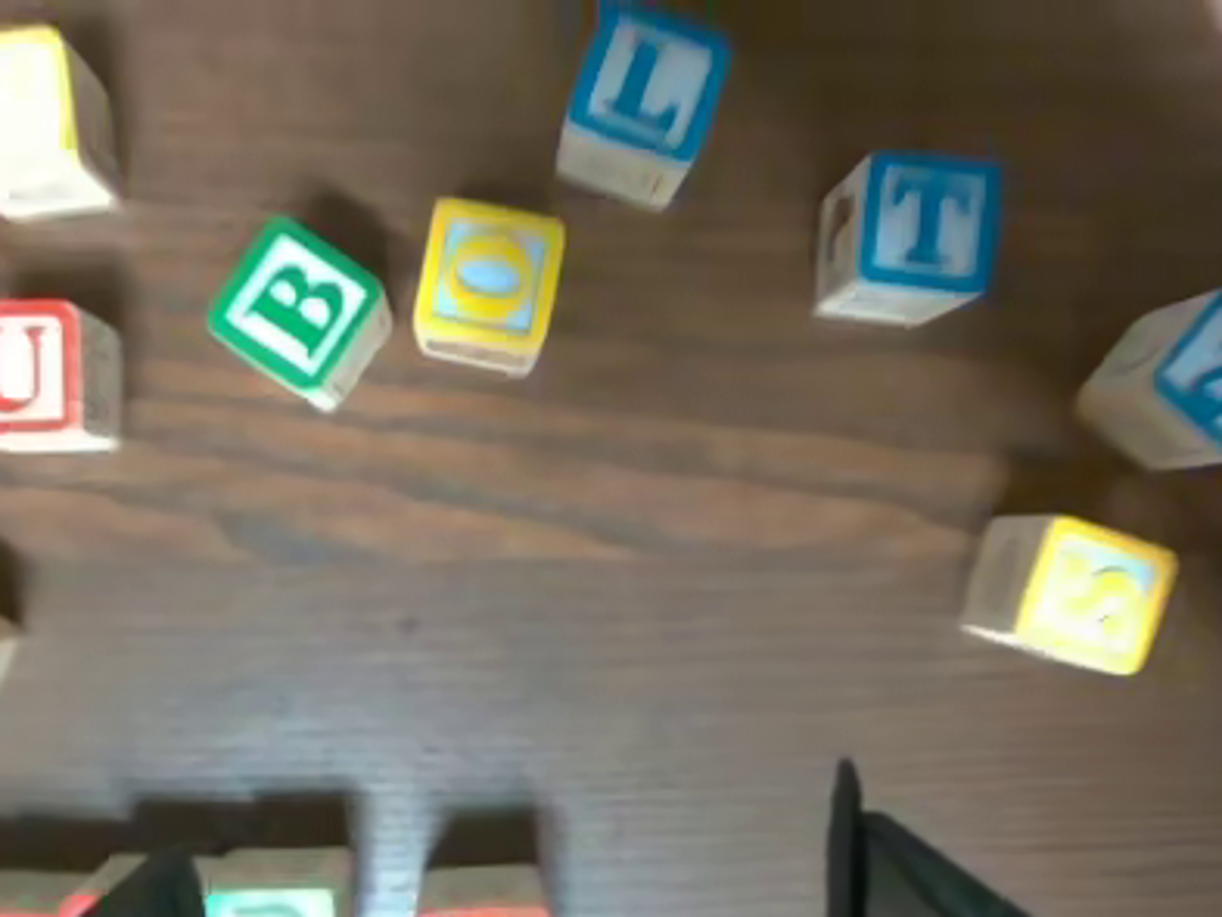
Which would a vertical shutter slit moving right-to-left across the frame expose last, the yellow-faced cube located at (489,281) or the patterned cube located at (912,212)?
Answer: the yellow-faced cube
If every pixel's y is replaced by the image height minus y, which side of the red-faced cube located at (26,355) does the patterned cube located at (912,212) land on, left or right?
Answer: right
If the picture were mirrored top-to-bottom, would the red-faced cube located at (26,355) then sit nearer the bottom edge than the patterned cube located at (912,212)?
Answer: no
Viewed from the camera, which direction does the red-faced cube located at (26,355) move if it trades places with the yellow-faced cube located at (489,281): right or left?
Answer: right
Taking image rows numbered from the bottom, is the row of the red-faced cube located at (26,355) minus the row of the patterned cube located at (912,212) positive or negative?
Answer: negative
